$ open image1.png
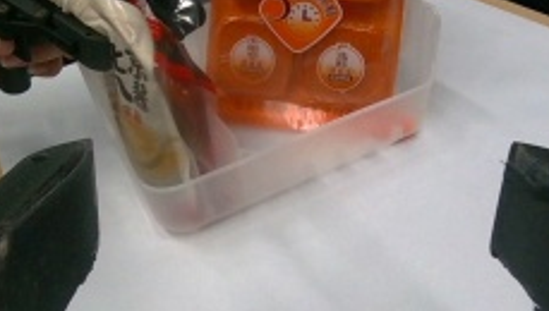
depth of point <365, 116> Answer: approximately 352 mm
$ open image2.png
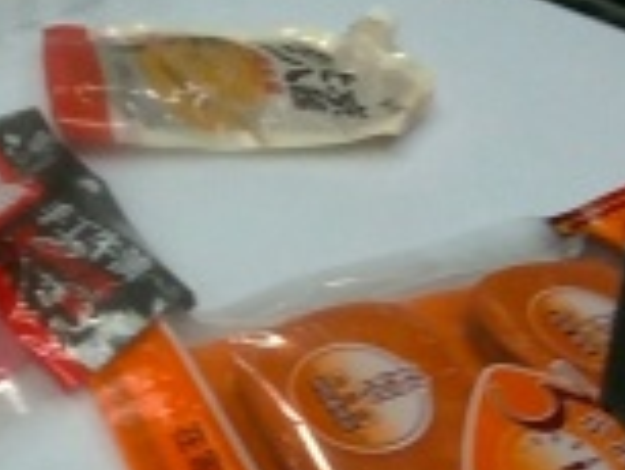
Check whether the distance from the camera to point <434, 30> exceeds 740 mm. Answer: no
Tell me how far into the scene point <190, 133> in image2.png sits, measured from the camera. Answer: approximately 330 mm
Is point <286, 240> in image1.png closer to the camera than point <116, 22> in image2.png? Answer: yes
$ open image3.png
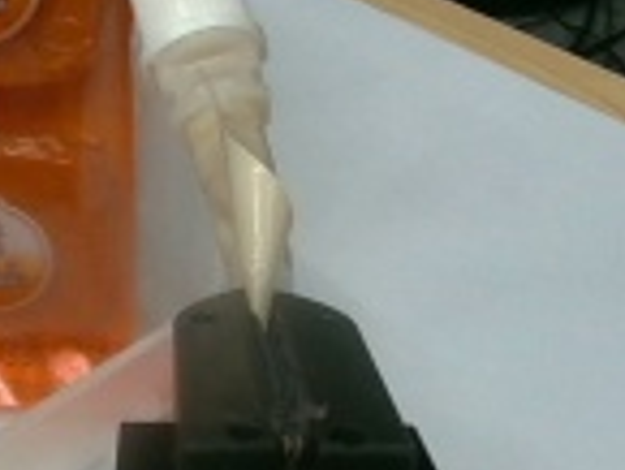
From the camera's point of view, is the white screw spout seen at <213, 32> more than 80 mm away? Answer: yes
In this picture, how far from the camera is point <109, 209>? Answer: approximately 268 mm
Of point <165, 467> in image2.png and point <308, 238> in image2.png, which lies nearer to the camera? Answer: point <165, 467> in image2.png
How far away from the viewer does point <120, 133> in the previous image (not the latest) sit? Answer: approximately 319 mm
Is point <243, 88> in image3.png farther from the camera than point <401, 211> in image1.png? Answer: no
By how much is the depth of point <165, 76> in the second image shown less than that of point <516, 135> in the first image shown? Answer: 53 mm
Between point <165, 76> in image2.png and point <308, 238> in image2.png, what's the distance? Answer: approximately 89 mm
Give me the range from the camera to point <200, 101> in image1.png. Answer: approximately 316 mm
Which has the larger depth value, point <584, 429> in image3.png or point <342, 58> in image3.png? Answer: point <342, 58> in image3.png
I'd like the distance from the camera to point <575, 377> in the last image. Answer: approximately 304 mm
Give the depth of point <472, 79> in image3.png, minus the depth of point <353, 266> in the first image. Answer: 99 mm
